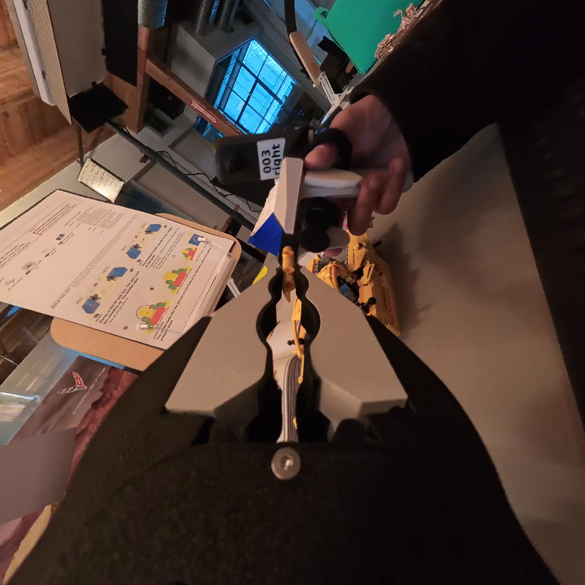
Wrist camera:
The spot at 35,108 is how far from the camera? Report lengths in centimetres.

approximately 308.9 cm

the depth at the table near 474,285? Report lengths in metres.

approximately 0.200 m

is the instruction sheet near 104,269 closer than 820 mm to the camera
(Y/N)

Y

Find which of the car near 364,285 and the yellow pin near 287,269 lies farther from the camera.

the car

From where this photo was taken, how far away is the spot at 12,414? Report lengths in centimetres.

approximately 311.5 cm

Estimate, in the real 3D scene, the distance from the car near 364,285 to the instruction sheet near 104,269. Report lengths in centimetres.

approximately 49.9 cm

